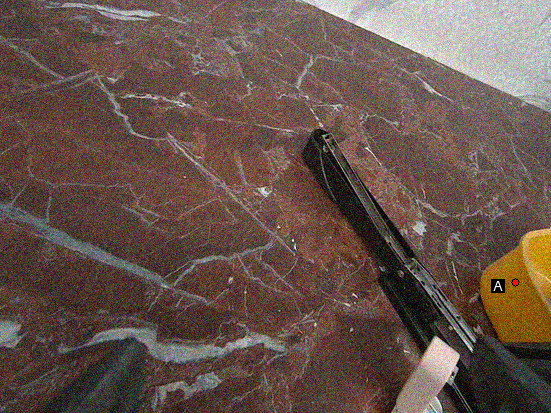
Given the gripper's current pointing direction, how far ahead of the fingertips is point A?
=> Looking down the gripper's axis, the fingertips are behind point A by 0.156 metres.
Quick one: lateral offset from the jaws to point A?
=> The lateral shift required before the jaws line up with point A is 0.189 metres right.
